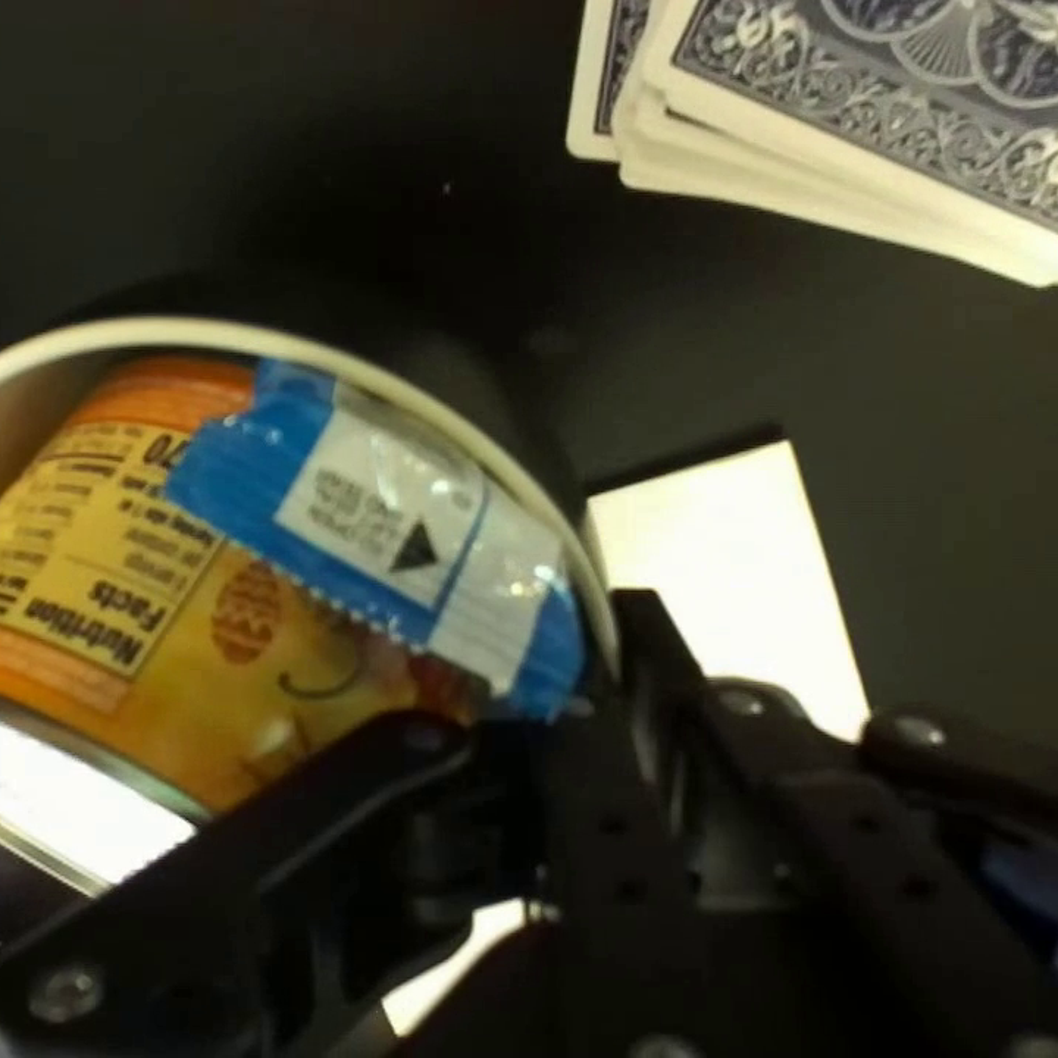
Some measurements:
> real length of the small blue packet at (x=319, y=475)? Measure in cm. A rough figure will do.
Looks like 5 centimetres.
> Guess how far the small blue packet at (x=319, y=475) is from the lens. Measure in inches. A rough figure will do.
The small blue packet at (x=319, y=475) sits about 5 inches away.
